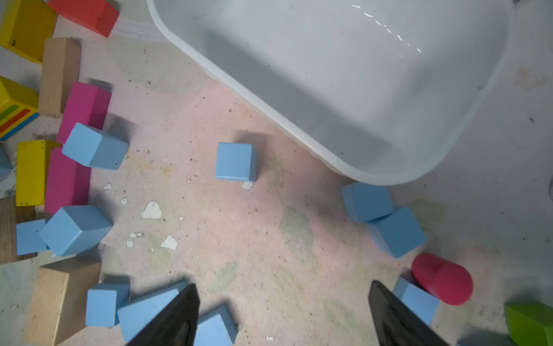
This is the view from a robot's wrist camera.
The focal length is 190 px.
### Compare the light blue cube at (98, 150) and the blue block at (237, 155): which one is farther from the gripper's fingertips?
Options: the blue block | the light blue cube
the light blue cube

### Which sideways direction should the gripper take to line up with the white tub at (371, 77)?
Options: right | left
right

### If the white tub at (371, 77) were slid to the blue block at (237, 155), which way would it move in the image, down or up?
Options: up | down
down

